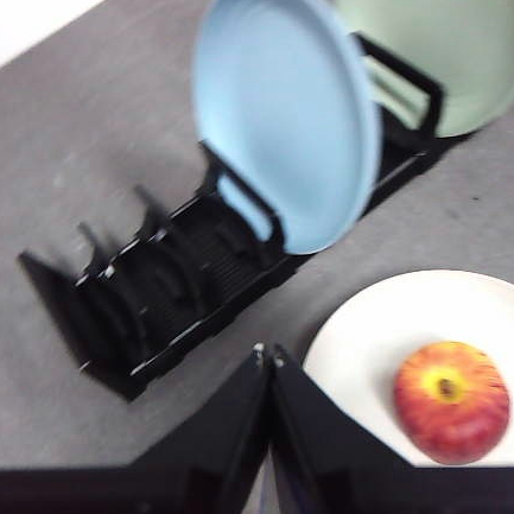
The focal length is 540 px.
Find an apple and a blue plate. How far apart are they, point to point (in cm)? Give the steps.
Apple: at (451, 393), depth ≈ 31.5 cm
Blue plate: at (287, 112), depth ≈ 41.9 cm
Difference across the image ≈ 21.3 cm
Depth difference = 41.9 - 31.5 = 10.4 cm
Distance = sqrt(difference across the image^2 + depth difference^2) = sqrt(21.3^2 + 10.4^2) = 23.7 cm
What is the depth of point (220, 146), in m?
0.470
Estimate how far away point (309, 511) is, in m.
0.080
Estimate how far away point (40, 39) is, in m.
0.677
